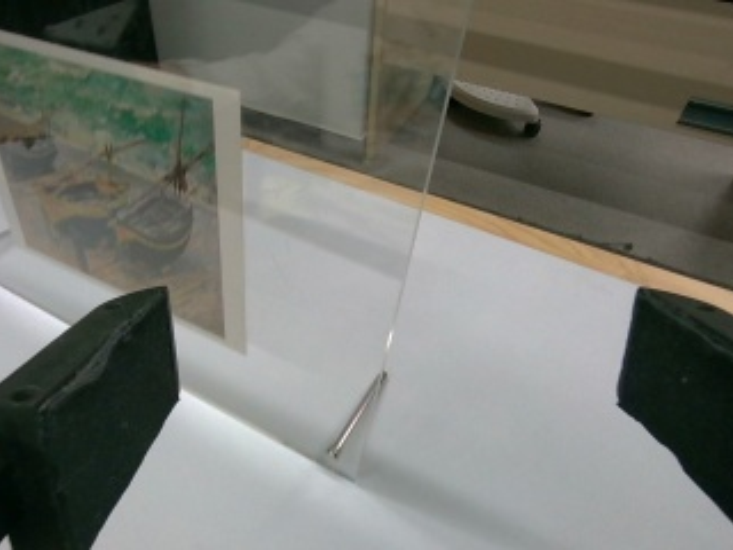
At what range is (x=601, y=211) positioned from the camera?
4.909ft

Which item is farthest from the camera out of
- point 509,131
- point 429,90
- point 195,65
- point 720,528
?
point 509,131

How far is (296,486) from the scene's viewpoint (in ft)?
0.84

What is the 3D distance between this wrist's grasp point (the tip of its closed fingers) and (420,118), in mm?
78

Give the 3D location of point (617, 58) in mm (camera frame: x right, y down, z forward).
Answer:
(582, -504, 1164)

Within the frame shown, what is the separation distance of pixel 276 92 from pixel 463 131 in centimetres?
171.7

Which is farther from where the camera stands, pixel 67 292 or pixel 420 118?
pixel 67 292

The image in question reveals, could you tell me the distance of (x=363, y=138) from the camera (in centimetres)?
17.4

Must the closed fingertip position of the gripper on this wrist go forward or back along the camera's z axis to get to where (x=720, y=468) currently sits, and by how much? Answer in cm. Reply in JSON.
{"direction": "back", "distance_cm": 3.8}

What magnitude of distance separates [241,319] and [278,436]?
0.246 ft

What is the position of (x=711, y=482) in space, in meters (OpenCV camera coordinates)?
(0.052, 0.031, 0.076)

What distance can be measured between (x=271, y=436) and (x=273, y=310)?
8.4 centimetres

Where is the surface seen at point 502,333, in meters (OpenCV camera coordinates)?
(0.092, 0.040, 0.340)

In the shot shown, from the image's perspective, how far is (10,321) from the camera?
1.044 feet

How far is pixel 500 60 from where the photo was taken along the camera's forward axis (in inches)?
50.32

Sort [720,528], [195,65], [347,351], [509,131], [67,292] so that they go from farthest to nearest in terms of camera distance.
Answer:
[509,131] > [67,292] > [720,528] > [347,351] > [195,65]

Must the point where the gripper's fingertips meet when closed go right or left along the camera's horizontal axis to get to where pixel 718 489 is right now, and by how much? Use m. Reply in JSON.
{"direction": "right", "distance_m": 0.046}

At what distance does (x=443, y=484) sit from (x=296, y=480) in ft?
0.25

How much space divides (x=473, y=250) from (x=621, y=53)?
1.03 meters

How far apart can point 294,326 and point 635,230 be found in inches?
57.68

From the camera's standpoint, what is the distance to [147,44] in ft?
0.62

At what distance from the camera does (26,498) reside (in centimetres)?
5.9

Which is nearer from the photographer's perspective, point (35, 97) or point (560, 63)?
point (35, 97)

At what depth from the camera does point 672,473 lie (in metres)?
0.28

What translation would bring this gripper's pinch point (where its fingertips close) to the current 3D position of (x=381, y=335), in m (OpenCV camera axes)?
(0.000, 0.020, 0.106)

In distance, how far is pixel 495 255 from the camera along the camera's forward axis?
396mm

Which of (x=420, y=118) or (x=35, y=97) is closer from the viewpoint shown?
(x=420, y=118)
